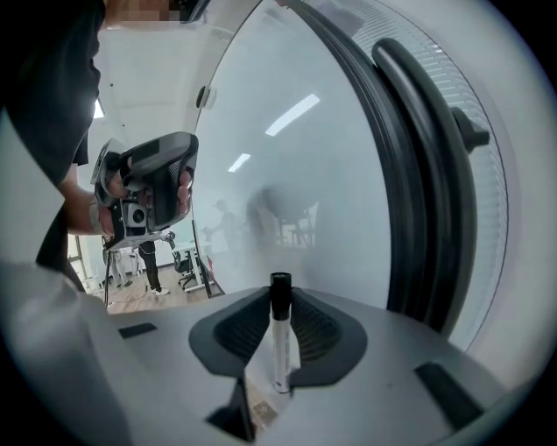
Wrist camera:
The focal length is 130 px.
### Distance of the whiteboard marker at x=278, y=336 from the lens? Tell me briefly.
About 10.4 centimetres.

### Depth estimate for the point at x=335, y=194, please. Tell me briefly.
9.3 centimetres, roughly.

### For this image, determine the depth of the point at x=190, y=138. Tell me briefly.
11.5 centimetres from the camera.

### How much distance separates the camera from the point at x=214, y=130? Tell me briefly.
Roughly 34.1 centimetres from the viewpoint.

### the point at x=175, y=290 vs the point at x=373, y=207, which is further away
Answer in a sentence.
The point at x=175, y=290 is deeper.

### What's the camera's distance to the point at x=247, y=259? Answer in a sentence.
It's roughly 23.3 centimetres from the lens.

